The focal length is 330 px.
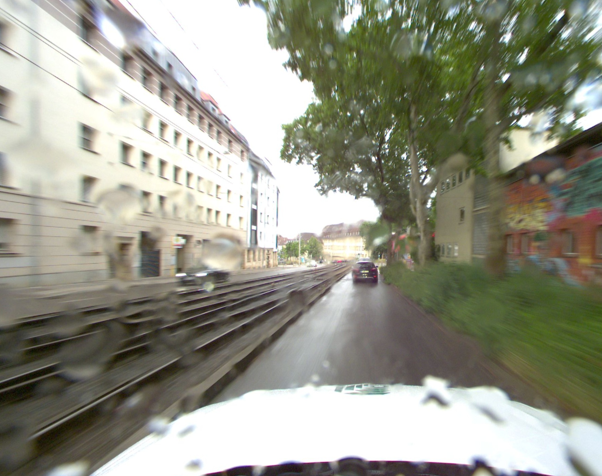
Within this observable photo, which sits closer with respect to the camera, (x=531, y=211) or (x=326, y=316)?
(x=326, y=316)

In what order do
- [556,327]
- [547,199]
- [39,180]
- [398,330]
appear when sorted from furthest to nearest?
1. [39,180]
2. [547,199]
3. [398,330]
4. [556,327]

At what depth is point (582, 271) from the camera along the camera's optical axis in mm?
8519

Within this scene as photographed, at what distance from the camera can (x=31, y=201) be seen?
18.9m

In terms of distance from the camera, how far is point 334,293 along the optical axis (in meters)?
15.0

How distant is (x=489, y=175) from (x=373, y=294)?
832 centimetres

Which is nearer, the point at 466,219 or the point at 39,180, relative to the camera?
the point at 39,180

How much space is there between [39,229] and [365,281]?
18.2 m

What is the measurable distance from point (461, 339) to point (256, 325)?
16.1ft

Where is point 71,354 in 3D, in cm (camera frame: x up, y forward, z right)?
(-193, 613, -369)

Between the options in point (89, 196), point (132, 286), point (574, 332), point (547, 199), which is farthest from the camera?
point (89, 196)

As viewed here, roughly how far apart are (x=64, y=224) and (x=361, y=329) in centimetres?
1941

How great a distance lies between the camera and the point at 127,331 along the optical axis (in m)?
7.79

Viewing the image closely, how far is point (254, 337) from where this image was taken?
704cm

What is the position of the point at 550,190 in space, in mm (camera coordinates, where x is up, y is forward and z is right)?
(1682, 10380, 8763)

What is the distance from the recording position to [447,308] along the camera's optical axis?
6776mm

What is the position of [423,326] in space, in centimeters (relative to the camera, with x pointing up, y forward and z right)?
(-199, 712, 284)

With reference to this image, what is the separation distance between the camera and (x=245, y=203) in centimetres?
4836

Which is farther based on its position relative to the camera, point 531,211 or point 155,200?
point 155,200

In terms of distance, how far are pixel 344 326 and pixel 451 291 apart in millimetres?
2531

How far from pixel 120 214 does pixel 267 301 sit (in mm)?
15931

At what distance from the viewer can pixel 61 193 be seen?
808 inches

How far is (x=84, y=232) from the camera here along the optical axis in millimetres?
22527
